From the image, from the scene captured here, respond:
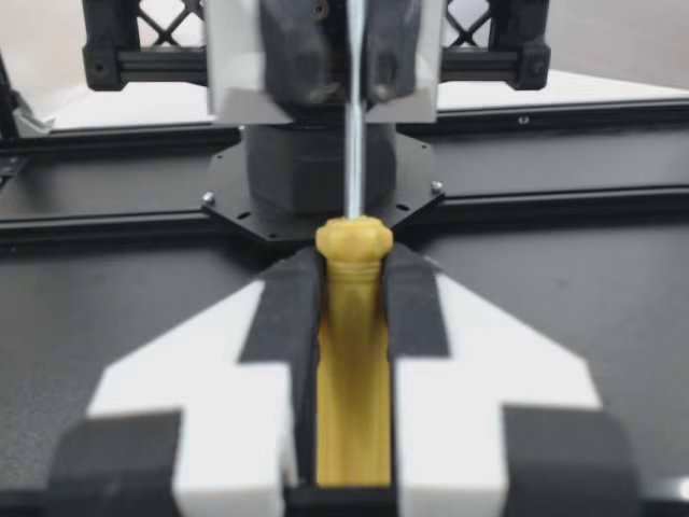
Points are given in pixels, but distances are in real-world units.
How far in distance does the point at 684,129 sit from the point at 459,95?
0.237m

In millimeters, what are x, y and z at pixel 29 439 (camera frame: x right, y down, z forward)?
(-182, 100, 398)

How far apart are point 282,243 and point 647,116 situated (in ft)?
1.454

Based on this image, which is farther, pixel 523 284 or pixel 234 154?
pixel 234 154

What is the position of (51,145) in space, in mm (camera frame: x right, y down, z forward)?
(-299, -127, 706)

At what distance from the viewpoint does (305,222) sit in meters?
0.542

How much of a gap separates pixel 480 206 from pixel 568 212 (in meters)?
0.077

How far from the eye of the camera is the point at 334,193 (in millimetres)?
543

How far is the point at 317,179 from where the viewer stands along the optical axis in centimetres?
53.5

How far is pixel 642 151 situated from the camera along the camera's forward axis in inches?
26.48

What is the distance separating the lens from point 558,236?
0.557 meters

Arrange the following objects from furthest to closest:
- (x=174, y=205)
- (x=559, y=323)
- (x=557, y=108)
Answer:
(x=557, y=108) → (x=174, y=205) → (x=559, y=323)

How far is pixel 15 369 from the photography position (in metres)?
0.447

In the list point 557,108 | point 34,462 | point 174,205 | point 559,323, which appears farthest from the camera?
point 557,108

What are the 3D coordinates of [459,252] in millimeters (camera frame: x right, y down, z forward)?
(93, -13, 542)

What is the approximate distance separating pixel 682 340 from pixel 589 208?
16.5cm

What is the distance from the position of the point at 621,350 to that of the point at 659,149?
1.034 ft

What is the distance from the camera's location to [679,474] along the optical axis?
0.368 metres

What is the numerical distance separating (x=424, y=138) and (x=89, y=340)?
15.65 inches

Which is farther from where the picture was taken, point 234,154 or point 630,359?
point 234,154

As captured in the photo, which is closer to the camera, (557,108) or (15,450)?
(15,450)

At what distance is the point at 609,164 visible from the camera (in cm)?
65.4

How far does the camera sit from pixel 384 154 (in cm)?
54.5
